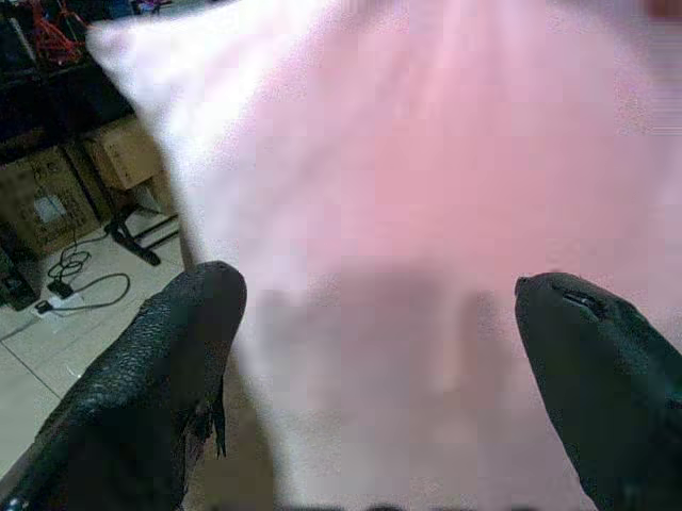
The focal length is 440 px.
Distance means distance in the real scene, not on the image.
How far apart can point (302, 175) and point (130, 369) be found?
0.139 m

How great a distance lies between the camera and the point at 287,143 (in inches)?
7.60

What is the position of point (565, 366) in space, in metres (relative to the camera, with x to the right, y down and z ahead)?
(0.043, 0.021, 0.083)

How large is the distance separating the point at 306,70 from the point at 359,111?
0.032 m

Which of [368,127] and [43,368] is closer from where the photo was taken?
[368,127]

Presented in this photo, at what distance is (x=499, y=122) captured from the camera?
18.0 cm

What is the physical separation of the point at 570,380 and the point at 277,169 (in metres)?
0.147

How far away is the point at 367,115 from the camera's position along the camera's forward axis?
188 millimetres

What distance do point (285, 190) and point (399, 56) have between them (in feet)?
0.254

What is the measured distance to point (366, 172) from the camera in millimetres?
184

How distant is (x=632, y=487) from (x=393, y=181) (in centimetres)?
13.6

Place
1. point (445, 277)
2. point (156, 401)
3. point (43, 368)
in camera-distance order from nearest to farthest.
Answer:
point (156, 401)
point (445, 277)
point (43, 368)

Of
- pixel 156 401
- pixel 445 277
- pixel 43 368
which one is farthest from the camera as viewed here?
pixel 43 368

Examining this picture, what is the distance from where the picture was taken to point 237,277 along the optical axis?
0.091 metres

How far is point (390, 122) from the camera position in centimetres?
18.7

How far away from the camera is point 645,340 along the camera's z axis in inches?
2.65

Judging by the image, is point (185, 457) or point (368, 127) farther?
point (368, 127)

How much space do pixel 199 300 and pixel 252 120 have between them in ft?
0.464

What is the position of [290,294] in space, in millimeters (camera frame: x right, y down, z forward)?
(-23, 16, 184)

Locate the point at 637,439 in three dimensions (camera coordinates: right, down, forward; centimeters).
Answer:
(4.4, 2.7, 6.4)

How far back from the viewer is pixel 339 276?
180mm

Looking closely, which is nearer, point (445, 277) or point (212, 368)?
point (212, 368)

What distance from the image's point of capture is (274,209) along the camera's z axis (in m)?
0.191
